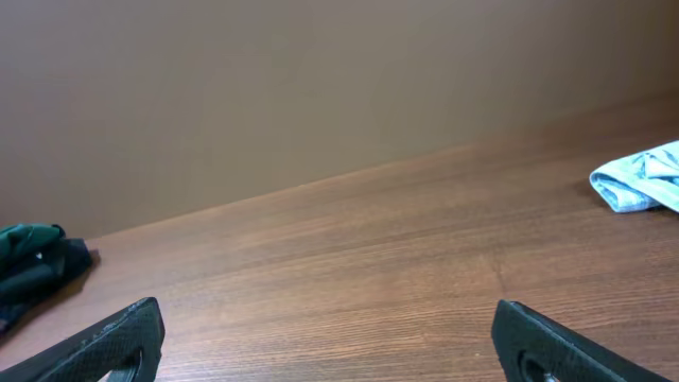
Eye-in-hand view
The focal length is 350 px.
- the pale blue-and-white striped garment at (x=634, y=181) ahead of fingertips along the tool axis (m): 0.241
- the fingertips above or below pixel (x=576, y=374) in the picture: above
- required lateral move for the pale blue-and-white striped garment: right
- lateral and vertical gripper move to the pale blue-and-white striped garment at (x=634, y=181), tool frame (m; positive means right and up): [0.294, -0.062]
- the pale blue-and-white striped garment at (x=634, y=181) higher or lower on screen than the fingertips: higher
